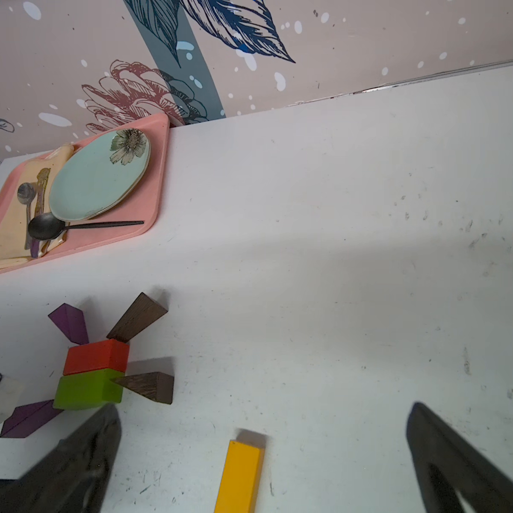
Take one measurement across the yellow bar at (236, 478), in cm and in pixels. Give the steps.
Physical span ≈ 3.1 cm
Endpoints: (222, 476), (258, 483)
Apparent span = √((258 - 222)² + (483 - 476)²) = 37 px
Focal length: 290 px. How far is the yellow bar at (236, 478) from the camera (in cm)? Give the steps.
Distance = focal length · physical span / apparent span = 290 · 3.1 / 37 = 24.3 cm
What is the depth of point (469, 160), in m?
0.336
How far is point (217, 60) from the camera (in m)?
0.467
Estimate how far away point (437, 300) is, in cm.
27.4
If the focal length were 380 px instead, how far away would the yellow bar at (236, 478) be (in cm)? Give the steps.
Distance = focal length · physical span / apparent span = 380 · 3.1 / 37 = 31.8 cm
